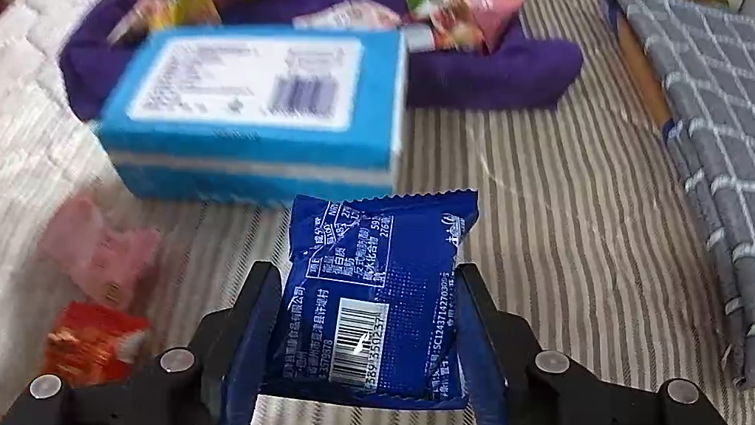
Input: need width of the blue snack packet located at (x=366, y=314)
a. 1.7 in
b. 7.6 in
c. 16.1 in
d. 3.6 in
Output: a.
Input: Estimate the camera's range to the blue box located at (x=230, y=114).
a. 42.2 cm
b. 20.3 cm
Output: b.
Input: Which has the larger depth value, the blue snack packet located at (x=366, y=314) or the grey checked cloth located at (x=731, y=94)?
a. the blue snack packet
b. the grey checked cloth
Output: b.
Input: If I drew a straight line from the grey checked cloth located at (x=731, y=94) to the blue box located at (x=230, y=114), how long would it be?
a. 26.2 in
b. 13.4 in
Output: b.
